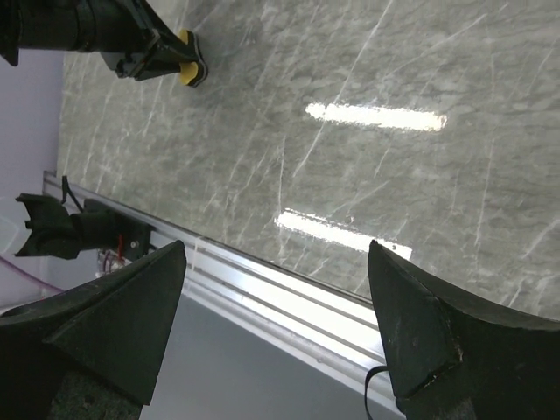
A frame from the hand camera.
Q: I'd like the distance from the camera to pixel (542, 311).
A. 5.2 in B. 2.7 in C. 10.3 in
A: C
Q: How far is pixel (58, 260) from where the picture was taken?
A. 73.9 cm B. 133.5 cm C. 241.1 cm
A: A
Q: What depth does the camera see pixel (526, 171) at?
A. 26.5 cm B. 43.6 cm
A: A
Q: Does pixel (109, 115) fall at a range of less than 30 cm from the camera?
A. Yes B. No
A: B
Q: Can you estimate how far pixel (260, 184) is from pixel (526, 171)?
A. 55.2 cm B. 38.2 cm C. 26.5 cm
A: C
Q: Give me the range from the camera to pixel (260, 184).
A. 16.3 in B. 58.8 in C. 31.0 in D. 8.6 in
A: A
